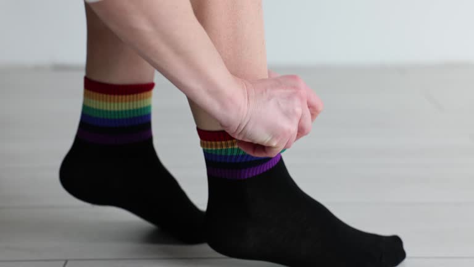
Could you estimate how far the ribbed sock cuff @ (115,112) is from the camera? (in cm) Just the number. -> 118.7
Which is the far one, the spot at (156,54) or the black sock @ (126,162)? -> black sock @ (126,162)
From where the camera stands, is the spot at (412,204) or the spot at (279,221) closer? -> spot at (279,221)
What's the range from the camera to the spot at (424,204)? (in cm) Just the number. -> 135.5
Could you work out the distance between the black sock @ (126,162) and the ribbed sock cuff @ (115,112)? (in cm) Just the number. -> 6.3
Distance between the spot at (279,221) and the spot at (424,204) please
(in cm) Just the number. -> 32.4
